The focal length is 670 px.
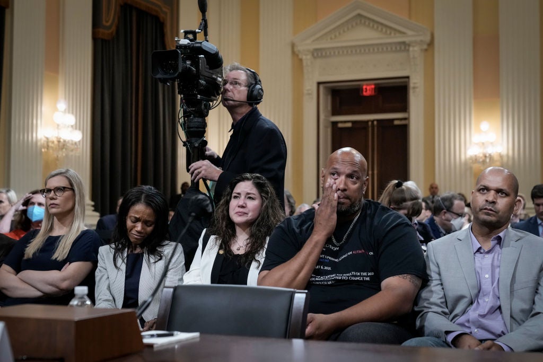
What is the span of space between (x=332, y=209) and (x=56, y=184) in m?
1.53

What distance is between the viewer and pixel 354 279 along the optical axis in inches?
100

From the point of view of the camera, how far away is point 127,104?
9492mm

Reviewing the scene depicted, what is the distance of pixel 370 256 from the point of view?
258 cm

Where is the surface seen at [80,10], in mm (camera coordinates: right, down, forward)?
(-2478, -2214, 8695)

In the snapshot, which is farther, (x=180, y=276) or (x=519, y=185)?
(x=519, y=185)

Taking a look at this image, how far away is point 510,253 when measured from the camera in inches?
98.6

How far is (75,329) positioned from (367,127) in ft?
32.0

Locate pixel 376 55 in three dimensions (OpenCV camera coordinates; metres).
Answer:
(1.59, -1.90, 10.20)

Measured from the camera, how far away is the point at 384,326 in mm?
2338

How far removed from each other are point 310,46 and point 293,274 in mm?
8225

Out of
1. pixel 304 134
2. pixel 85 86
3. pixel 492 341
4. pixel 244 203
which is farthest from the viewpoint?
pixel 304 134

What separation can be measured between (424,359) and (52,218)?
2531 mm

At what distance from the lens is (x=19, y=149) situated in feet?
25.8

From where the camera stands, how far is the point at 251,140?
314 cm

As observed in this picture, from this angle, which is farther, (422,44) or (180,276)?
(422,44)

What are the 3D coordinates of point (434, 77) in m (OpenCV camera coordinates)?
(2.42, -1.55, 9.98)

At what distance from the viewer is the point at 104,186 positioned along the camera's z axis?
9.06 meters

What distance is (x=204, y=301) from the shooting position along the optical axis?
1.80 metres

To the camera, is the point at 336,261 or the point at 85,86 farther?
the point at 85,86

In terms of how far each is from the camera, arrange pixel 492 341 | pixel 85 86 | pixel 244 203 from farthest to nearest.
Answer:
pixel 85 86 → pixel 244 203 → pixel 492 341

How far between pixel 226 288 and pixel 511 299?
47.5 inches

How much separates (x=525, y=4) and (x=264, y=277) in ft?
27.5
